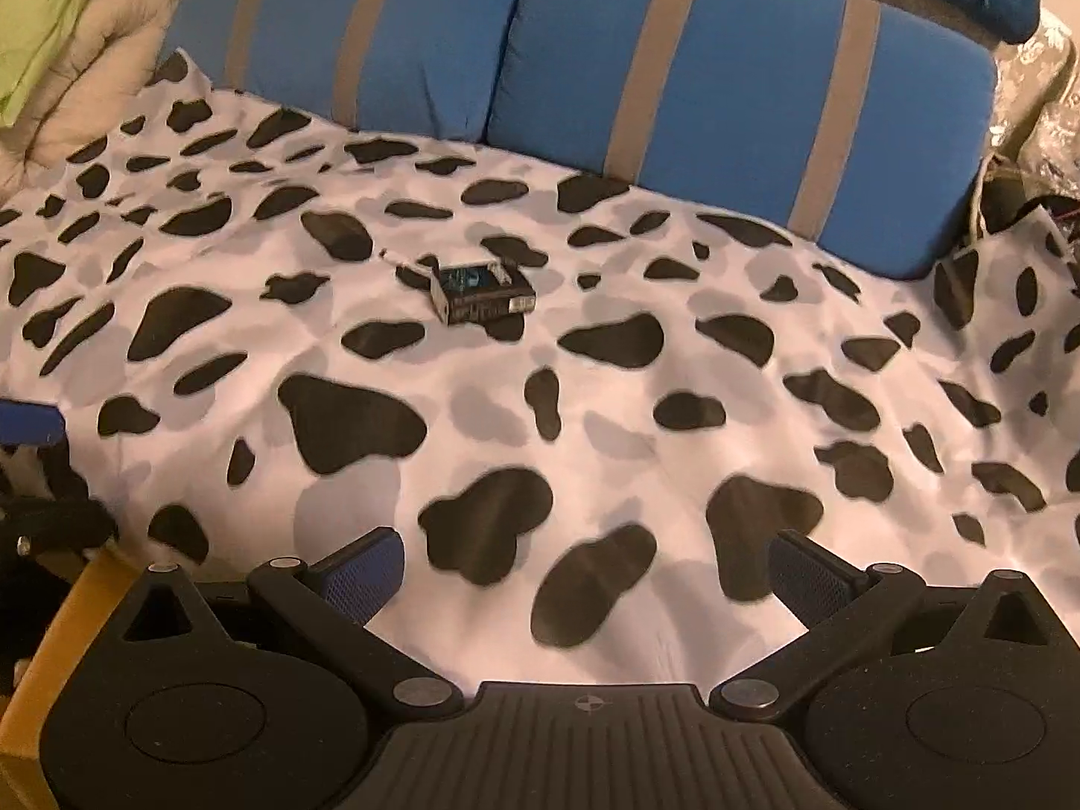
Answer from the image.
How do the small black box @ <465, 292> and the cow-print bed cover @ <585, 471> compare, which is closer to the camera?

The cow-print bed cover.

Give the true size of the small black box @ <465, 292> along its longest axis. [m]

0.078 m.

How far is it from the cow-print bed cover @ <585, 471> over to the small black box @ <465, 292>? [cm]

17.0 cm.

